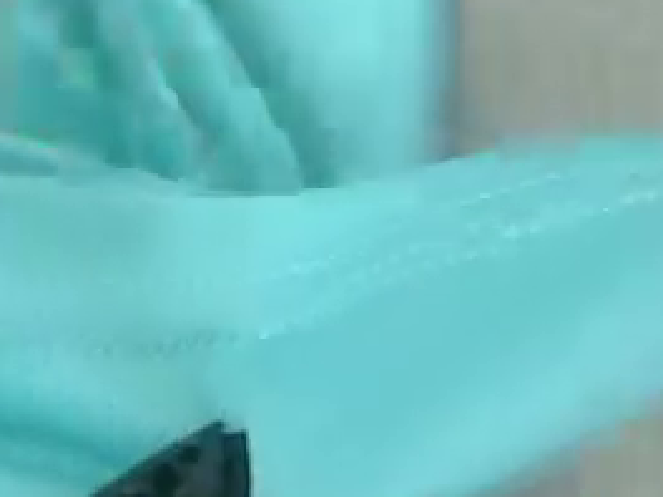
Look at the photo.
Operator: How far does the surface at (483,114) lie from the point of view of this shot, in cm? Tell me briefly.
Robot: Measured from the camera, the surface at (483,114) is 18.7cm away.
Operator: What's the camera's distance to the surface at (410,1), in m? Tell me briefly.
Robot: From where the picture was taken, the surface at (410,1) is about 0.171m away.
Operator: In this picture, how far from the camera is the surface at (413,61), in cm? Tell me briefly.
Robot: The surface at (413,61) appears at a camera distance of 17.2cm.
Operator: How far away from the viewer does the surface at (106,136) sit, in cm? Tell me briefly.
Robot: From the lens, the surface at (106,136) is about 16.7cm away.
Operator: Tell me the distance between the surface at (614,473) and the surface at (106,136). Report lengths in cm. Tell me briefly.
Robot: The surface at (106,136) lies at a distance from the surface at (614,473) of about 10.7cm.
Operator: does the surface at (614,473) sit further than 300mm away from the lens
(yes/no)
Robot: No
